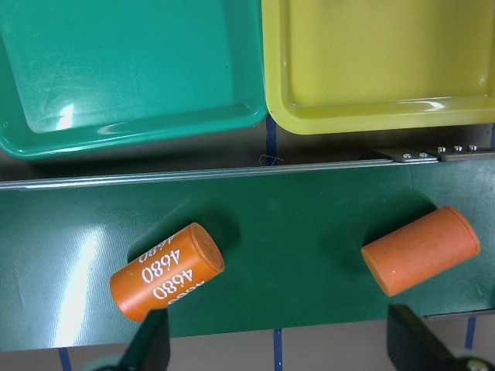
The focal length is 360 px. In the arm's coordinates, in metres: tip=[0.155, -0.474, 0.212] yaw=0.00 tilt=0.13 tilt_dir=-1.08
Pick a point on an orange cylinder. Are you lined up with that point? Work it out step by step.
Orange cylinder: at (184, 260)
Where the gripper would land: (253, 219)
Gap right in the picture ≈ -0.055 m
Gap up in the picture ≈ -0.019 m
Picture right, in the arm's axes = (cos(yaw), sin(yaw)) = (cos(0.00), sin(0.00)) = (1.000, 0.000)
Picture up, in the arm's axes = (-sin(yaw), cos(yaw)) = (0.000, 1.000)
Move = gap right · picture right + gap up · picture up = -0.055 · (1.000, 0.000) + (-0.019) · (0.000, 1.000) = (-0.055, -0.019) m
Target = tip + move = (0.155, -0.474) + (-0.055, -0.019) = (0.100, -0.493) m
Distance to move = √((-0.055)² + (-0.019)²) = 0.058 m
Lined up (within 0.02 m)? 0.058 ≥ 0.02, so no
